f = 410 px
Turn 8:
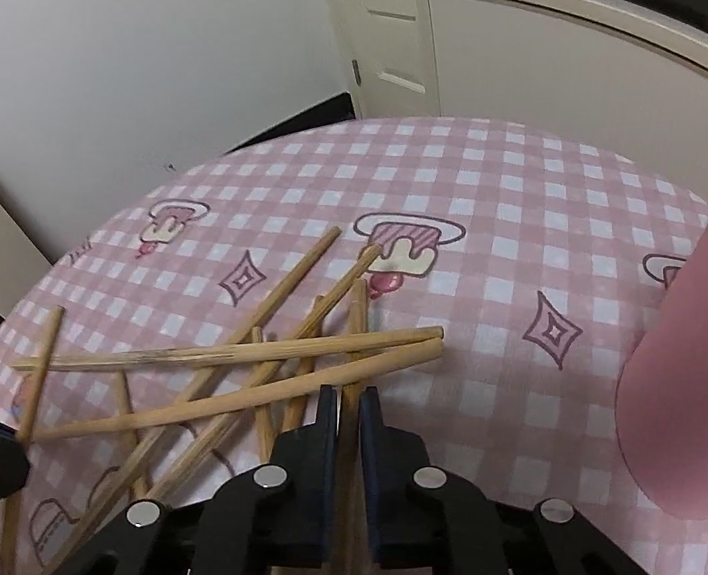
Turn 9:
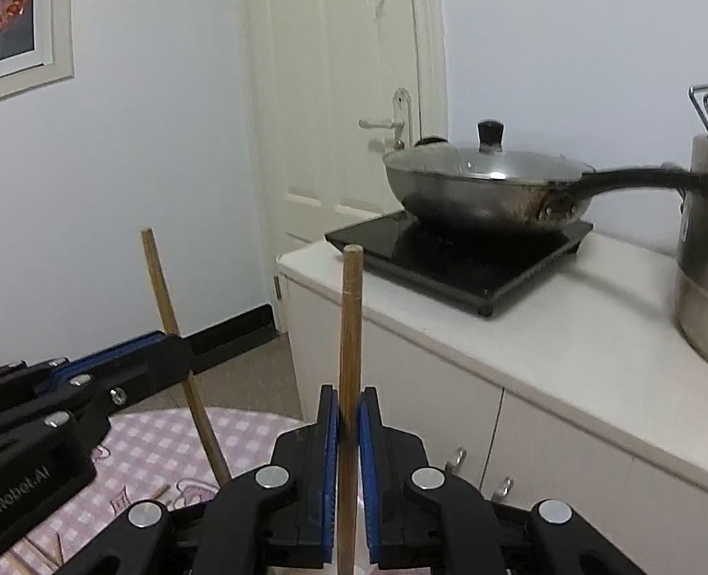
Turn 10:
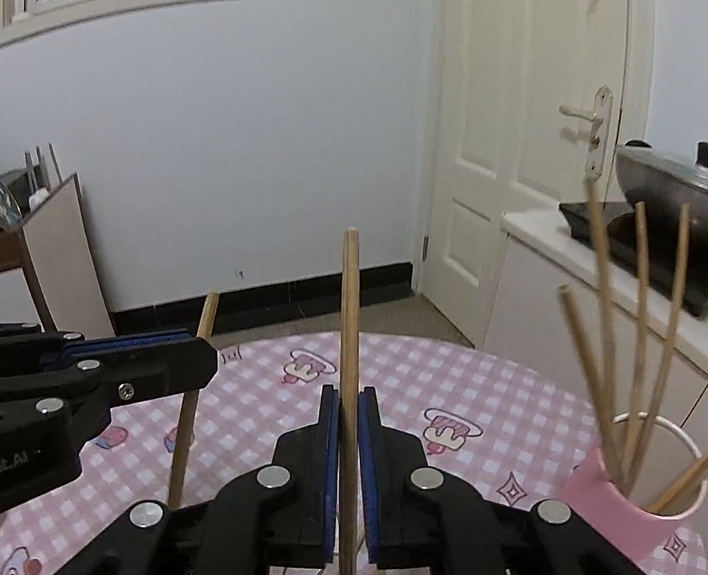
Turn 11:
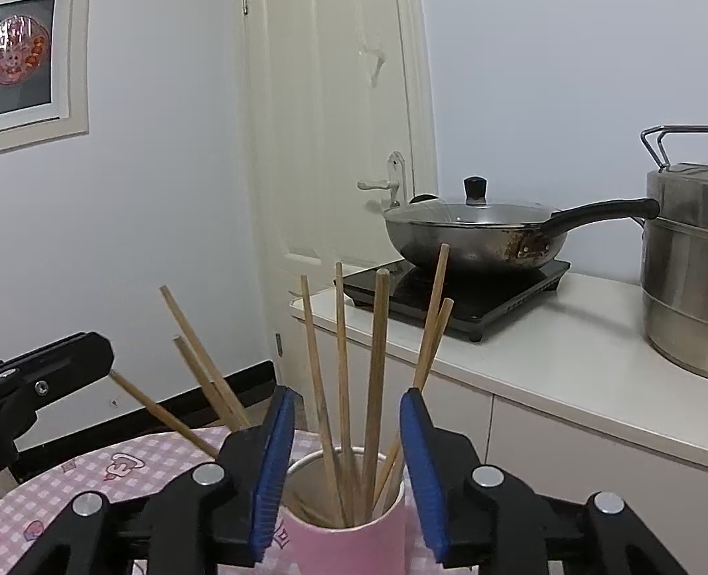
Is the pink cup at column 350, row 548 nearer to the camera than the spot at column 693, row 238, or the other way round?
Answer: The pink cup at column 350, row 548
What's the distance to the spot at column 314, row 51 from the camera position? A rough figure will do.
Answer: Roughly 120 centimetres
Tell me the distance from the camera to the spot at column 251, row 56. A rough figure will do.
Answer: Roughly 147 centimetres
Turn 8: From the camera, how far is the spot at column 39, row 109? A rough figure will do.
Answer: Roughly 94 centimetres
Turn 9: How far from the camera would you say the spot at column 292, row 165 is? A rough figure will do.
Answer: Roughly 140 centimetres
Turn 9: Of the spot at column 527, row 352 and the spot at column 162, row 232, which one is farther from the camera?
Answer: The spot at column 162, row 232
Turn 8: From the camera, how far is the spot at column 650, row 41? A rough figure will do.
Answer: Roughly 21 centimetres
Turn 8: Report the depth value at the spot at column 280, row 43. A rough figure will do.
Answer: Roughly 130 centimetres
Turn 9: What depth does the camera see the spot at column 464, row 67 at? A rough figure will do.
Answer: Roughly 77 centimetres
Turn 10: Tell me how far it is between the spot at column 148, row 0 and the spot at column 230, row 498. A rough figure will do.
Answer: Roughly 156 centimetres
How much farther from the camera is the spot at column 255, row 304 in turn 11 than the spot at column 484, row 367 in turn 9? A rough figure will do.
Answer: 146 centimetres
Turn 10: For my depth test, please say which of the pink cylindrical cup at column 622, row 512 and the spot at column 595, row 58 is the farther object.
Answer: The spot at column 595, row 58
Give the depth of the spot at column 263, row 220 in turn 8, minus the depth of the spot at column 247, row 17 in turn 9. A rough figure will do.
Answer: -107 centimetres
